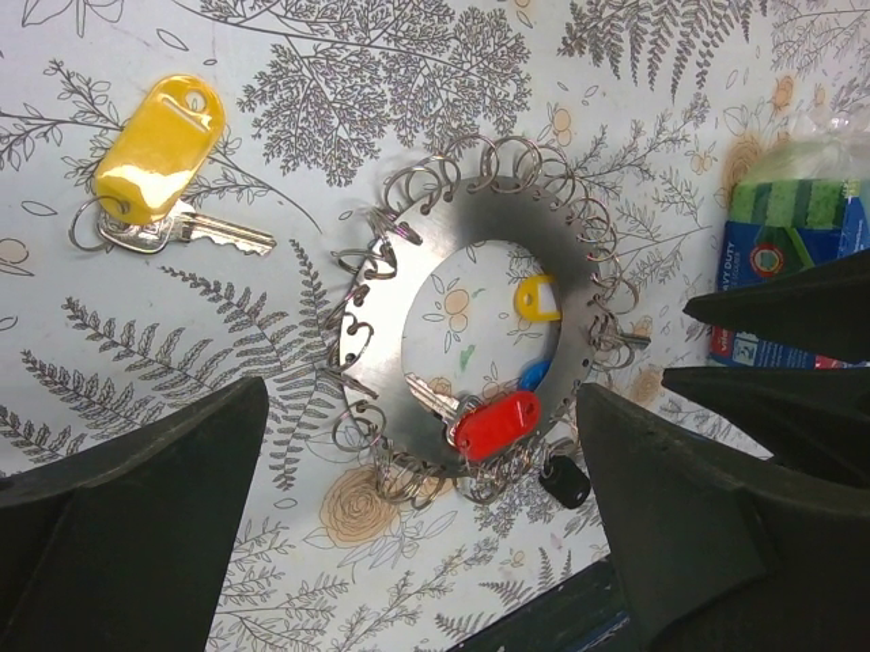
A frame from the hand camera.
Operator: Give the sideways direction in the photo in which the big yellow tag at x=157, y=144 must be moved to align with the gripper.
Robot: Right
Operator: Could you check if the black tag at x=567, y=481 is to the left or right of the big yellow tag at x=157, y=144 in this image?
Robot: Right
Operator: Moving 9 cm along the pointing direction, do the gripper's fingertips overshoot the black tag at x=567, y=481?
Robot: Yes
